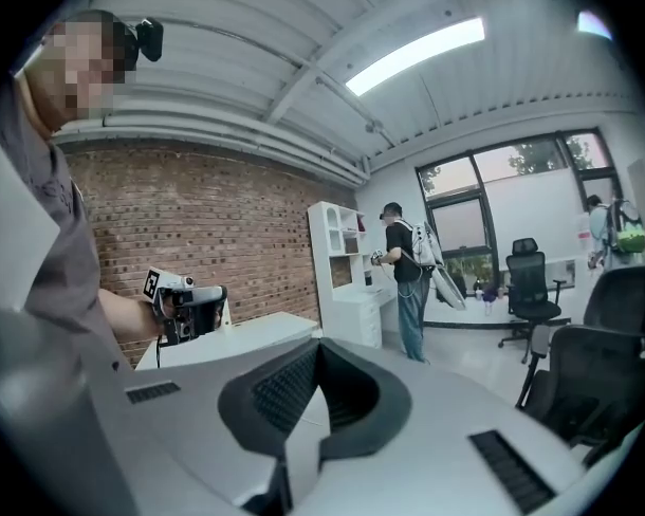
point (x=404, y=315) range from camera - 1.29 m.
viewer distance to point (x=182, y=191) - 1.09 m.
proximity winner point (x=197, y=206) vs point (x=372, y=300) - Point (x=197, y=206).
